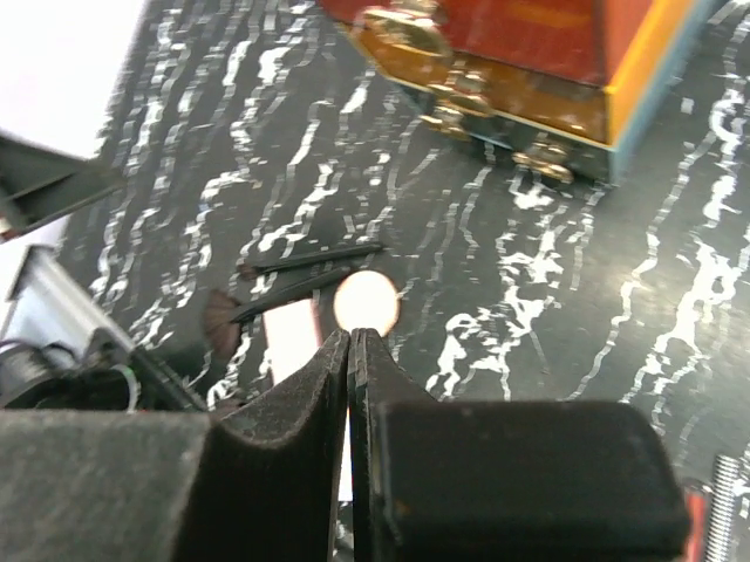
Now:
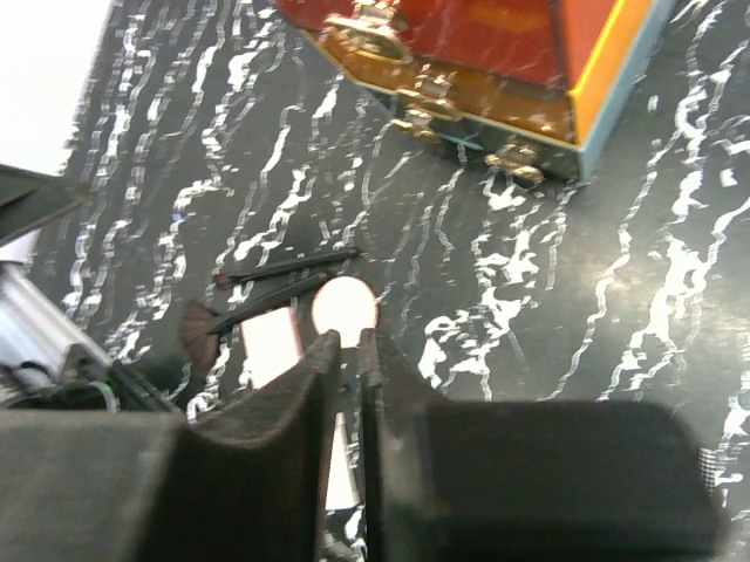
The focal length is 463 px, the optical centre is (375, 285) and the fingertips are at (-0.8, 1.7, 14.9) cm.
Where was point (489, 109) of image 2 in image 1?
[520, 107]
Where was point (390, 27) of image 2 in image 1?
[429, 20]
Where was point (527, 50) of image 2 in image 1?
[564, 48]
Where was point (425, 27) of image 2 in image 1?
[464, 22]
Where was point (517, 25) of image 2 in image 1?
[555, 21]
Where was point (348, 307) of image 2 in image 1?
[370, 301]
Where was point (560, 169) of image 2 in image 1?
[589, 170]
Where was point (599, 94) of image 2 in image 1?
[633, 94]
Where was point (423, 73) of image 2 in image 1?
[457, 68]
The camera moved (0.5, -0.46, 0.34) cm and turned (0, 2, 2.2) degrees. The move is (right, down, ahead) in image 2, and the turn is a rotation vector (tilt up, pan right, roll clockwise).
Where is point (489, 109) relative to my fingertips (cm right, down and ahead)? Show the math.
Match in image 1: (520, 107)
Lens distortion: small
Without the rotation = (520, 107) rotated by (0, -2, -2.2) degrees = (496, 104)
Parallax in x = 496 - 489 = 7 px, too small to triangulate
Estimated depth ~ 25.7 cm
Right of the camera = (x - centre x) * depth / focal length = (489 - 375) * 25.7 / 463 = 6.3 cm
Down from the camera = (y - centre y) * depth / focal length = (109 - 285) * 25.7 / 463 = -9.8 cm
Offset = (right, down, depth) - fingertips = (6.3, -9.8, 25.7) - (-0.8, 1.7, 14.9) = (7.1, -11.5, 10.8) cm
Between the fingers? no
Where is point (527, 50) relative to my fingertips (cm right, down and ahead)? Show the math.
Match in image 1: (564, 48)
Lens distortion: small
Without the rotation = (564, 48) rotated by (0, -2, -2.2) degrees = (536, 44)
Parallax in x = 536 - 527 = 9 px, too small to triangulate
Estimated depth ~ 17.6 cm
Right of the camera = (x - centre x) * depth / focal length = (527 - 375) * 17.6 / 463 = 5.8 cm
Down from the camera = (y - centre y) * depth / focal length = (50 - 285) * 17.6 / 463 = -8.9 cm
Offset = (right, down, depth) - fingertips = (5.8, -8.9, 17.6) - (-0.8, 1.7, 14.9) = (6.6, -10.6, 2.7) cm
Between the fingers? no
